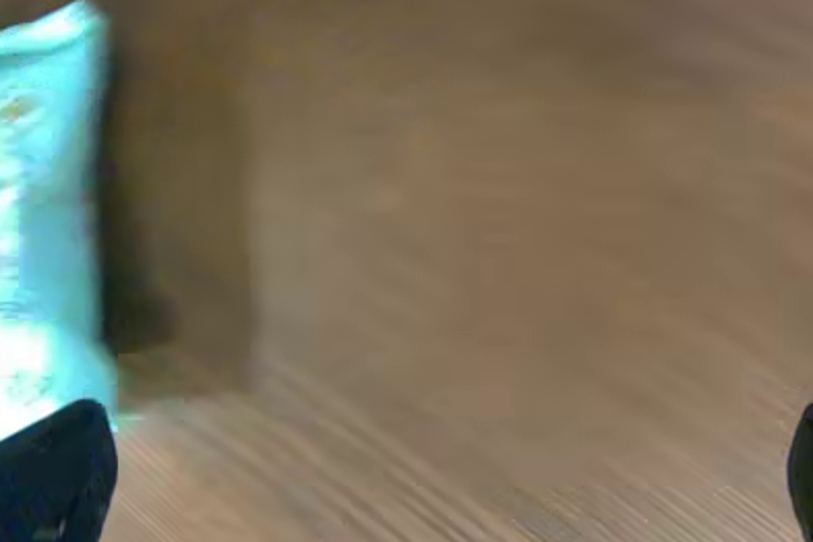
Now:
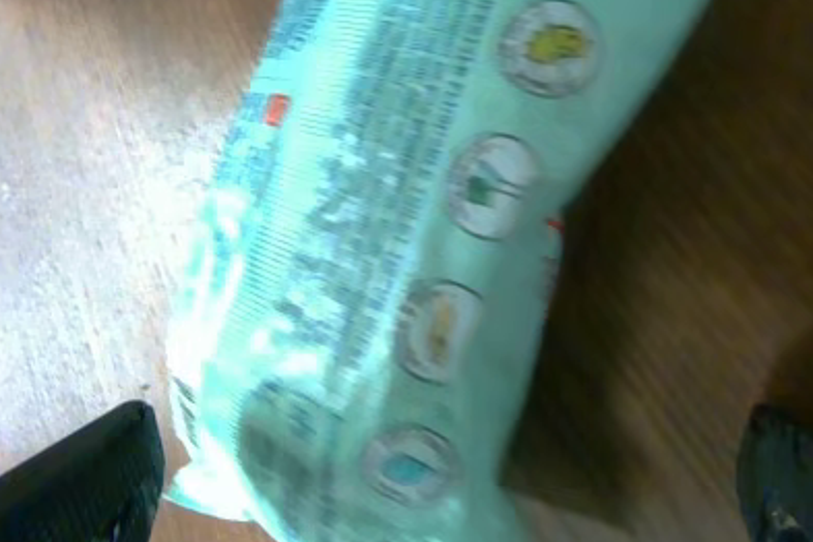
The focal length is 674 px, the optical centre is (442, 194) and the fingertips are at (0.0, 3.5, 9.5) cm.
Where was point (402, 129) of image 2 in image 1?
out of view
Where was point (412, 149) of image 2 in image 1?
out of view
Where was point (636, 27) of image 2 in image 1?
[60, 89]
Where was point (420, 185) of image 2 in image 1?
out of view
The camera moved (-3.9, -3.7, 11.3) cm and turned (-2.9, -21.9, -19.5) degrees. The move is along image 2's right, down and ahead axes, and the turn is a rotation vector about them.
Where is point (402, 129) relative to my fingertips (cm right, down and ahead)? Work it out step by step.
Match in image 1: out of view, so can't triangulate
Estimated depth ≈ 9.3 cm
Right of the camera = (x - centre x) · depth / focal length = (402 - 442) · 9.3 / 674 = -0.6 cm
Down from the camera = (y - centre y) · depth / focal length = (129 - 194) · 9.3 / 674 = -0.9 cm
Offset = (right, down, depth) - fingertips = (-0.6, -0.9, 9.3) - (0.0, 3.5, 9.5) = (-0.6, -4.4, -0.2) cm
Would the fingertips close on that exact spot? no
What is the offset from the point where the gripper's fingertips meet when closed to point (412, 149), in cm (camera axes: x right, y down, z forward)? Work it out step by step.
Match in image 1: out of view, so can't triangulate
Estimated depth ≈ 9.1 cm
Right of the camera = (x - centre x) · depth / focal length = (412 - 442) · 9.1 / 674 = -0.4 cm
Down from the camera = (y - centre y) · depth / focal length = (149 - 194) · 9.1 / 674 = -0.6 cm
Offset = (right, down, depth) - fingertips = (-0.4, -0.6, 9.1) - (0.0, 3.5, 9.5) = (-0.4, -4.1, -0.4) cm
Would the fingertips close on that exact spot? no
